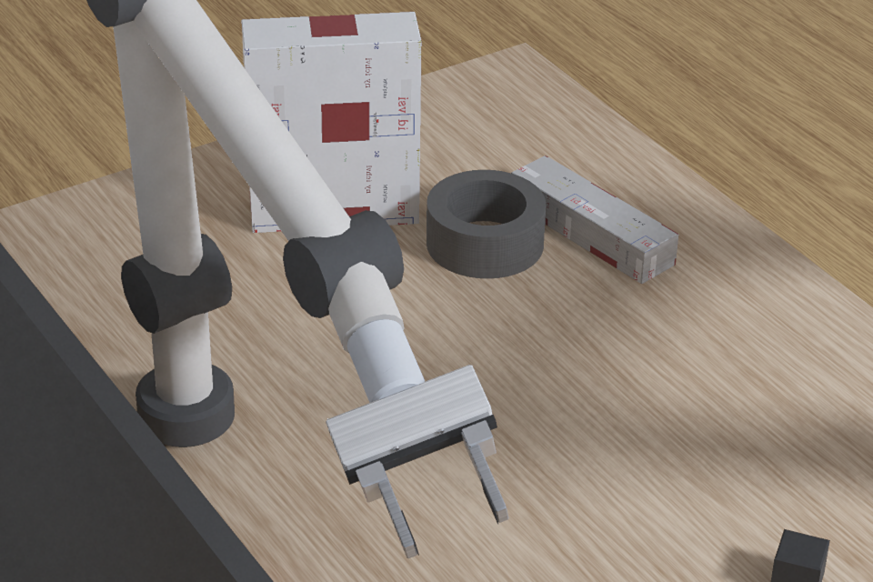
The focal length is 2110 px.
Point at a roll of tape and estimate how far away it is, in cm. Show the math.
Location: (486, 242)
Edges: (426, 224), (544, 224)
Apparent size = 544 - 426 = 118 px
Actual size ≈ 11.0 cm
Depth = focal length * actual size / apparent size = 2110 * 11.0 / 118 = 196.7 cm
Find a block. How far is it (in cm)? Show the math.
Location: (799, 557)
Edges: (775, 555), (825, 563)
Apparent size = sqrt((825 - 775)^2 + (563 - 555)^2) = 51 px
Actual size ≈ 3.8 cm
Depth = focal length * actual size / apparent size = 2110 * 3.8 / 51 = 157.2 cm
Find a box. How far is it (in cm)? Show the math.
Location: (602, 222)
Edges: (513, 171), (672, 266)
Apparent size = sqrt((672 - 513)^2 + (266 - 171)^2) = 185 px
Actual size ≈ 18.6 cm
Depth = focal length * actual size / apparent size = 2110 * 18.6 / 185 = 212.1 cm
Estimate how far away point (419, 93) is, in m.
1.956
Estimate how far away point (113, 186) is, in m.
2.090
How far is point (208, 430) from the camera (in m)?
1.771
